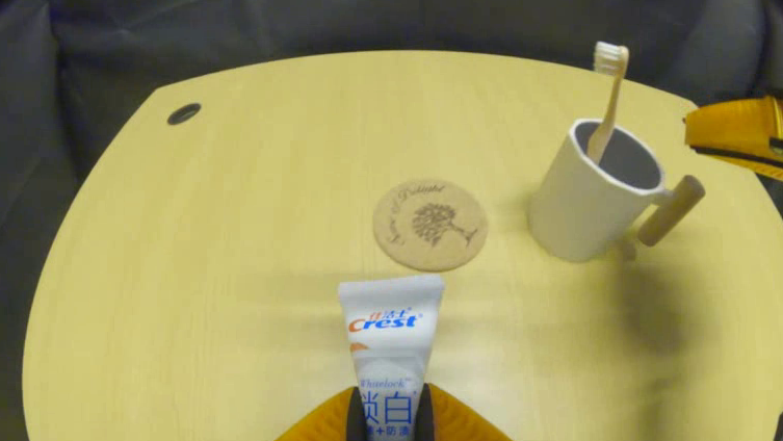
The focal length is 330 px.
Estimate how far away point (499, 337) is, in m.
0.219
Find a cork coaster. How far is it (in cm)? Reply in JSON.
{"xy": [428, 218], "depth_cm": 26.8}
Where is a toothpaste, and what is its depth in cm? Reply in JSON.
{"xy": [392, 307], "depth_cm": 13.6}
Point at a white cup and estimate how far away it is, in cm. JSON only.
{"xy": [591, 200], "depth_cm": 19.3}
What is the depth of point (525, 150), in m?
0.322
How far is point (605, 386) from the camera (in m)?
0.193
